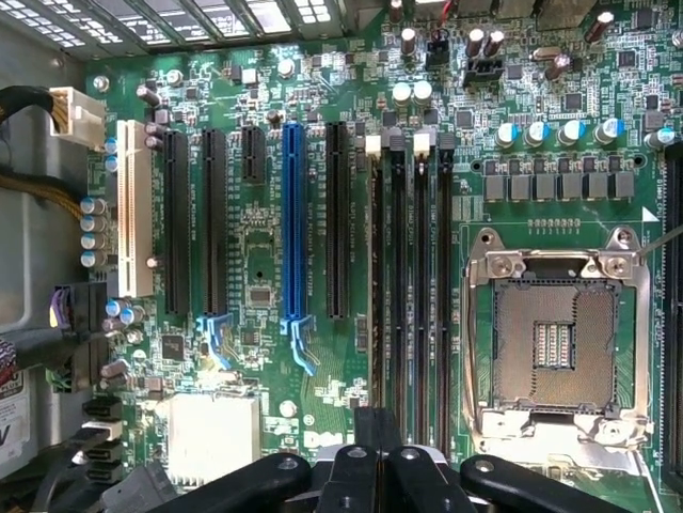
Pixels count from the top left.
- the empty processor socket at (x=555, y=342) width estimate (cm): 4.8
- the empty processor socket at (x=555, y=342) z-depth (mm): 185
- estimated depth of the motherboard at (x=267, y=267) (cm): 20.7
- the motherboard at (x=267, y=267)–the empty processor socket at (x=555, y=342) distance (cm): 13.7
